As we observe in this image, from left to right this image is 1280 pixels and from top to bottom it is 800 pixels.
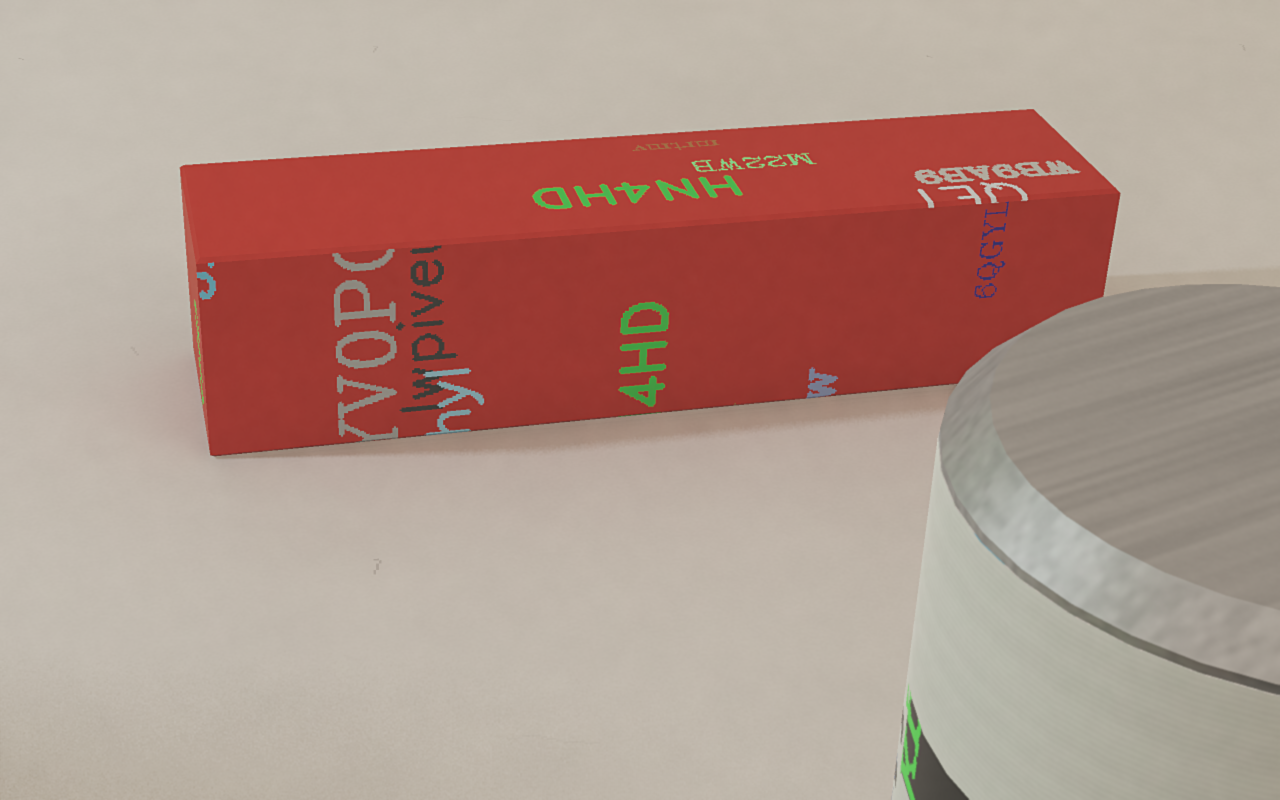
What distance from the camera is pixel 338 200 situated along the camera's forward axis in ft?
1.339

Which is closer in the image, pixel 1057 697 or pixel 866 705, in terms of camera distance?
pixel 1057 697

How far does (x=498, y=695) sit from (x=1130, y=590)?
0.191m

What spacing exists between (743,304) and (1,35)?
27.3 cm

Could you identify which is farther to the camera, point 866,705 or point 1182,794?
point 866,705

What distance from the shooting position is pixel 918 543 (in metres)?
0.391

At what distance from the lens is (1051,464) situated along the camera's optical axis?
18.3cm

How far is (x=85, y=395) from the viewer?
0.424 meters

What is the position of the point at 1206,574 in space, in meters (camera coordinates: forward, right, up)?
(0.170, 0.045, -0.014)

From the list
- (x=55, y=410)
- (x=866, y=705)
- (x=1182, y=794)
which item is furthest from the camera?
(x=55, y=410)

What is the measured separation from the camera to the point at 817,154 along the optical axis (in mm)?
436

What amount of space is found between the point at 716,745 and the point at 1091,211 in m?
0.150

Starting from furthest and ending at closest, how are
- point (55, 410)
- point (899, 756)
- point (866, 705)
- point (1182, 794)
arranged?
point (55, 410) → point (866, 705) → point (899, 756) → point (1182, 794)

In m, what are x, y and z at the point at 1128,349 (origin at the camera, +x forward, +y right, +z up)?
(0.201, 0.046, 0.005)

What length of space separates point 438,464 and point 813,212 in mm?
87

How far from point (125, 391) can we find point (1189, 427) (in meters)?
0.281

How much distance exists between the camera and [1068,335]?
203mm

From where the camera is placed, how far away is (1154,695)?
170mm

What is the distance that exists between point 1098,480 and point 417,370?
241 millimetres

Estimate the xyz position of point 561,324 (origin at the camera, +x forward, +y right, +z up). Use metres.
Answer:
(0.410, -0.015, 0.014)

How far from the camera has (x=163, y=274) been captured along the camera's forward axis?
18.51 inches

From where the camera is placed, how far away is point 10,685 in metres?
0.345
